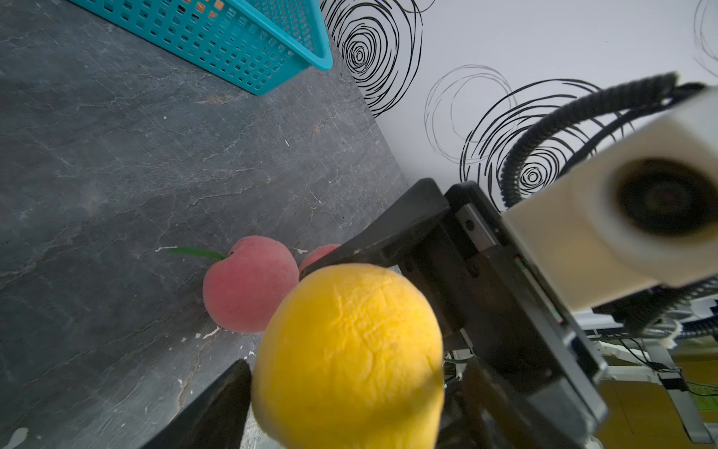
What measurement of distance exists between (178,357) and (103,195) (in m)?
0.126

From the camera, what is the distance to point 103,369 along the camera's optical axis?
15.6 centimetres

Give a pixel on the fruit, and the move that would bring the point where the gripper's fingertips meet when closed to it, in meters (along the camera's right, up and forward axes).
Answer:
(350, 357), offset (-0.002, 0.014, -0.020)

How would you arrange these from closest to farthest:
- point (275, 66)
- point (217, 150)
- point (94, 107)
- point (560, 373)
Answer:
point (560, 373) → point (94, 107) → point (217, 150) → point (275, 66)

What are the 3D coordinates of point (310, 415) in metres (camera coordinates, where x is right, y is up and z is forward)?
(-0.013, -0.049, 0.070)

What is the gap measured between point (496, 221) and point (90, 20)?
36.4cm

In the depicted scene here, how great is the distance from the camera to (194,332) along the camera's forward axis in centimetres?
19.8

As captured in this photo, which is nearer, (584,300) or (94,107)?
(584,300)

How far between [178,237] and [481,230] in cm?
23.1

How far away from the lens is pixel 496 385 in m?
0.076

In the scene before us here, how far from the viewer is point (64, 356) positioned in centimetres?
14.7

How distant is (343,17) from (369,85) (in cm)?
17.1

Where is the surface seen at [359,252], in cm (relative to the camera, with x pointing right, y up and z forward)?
(0.1, -1.1, 11.6)

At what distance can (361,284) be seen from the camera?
0.286 ft

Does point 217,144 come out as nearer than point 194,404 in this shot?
No

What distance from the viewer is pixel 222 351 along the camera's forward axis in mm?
208

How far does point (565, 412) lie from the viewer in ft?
0.297

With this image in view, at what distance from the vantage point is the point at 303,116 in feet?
1.339
